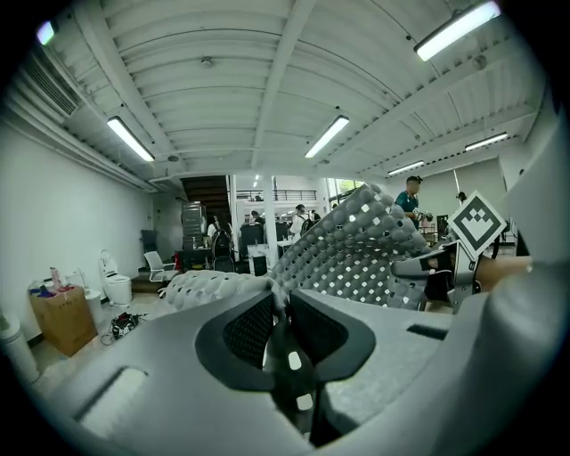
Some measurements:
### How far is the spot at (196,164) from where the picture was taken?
8.7 ft or so.

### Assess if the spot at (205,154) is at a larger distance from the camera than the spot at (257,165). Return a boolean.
false

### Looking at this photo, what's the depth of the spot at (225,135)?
Maybe 6.5 ft.

